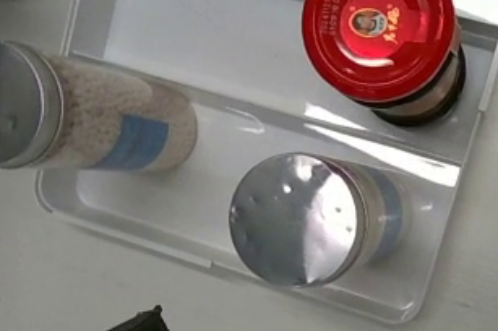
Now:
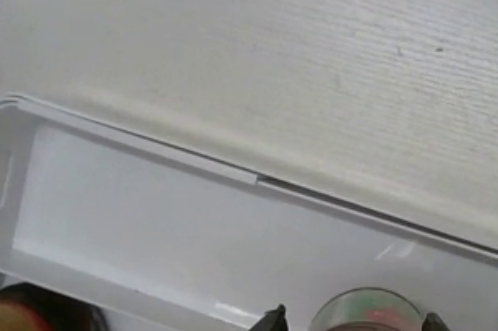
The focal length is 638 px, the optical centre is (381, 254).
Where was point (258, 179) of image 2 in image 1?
out of view
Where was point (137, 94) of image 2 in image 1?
out of view
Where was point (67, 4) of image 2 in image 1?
out of view
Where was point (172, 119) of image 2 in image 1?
out of view
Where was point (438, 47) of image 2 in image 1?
out of view
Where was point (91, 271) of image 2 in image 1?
out of view
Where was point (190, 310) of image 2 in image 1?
out of view
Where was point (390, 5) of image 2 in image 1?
out of view
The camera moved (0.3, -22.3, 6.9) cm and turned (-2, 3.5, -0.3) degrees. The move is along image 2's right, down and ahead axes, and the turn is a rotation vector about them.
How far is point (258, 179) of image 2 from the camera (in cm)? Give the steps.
Same point in image 1: out of view, so can't triangulate
Depth by eye ≈ 27.9 cm
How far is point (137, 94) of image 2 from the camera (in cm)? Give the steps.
Same point in image 1: out of view, so can't triangulate
Depth by eye ≈ 32.9 cm
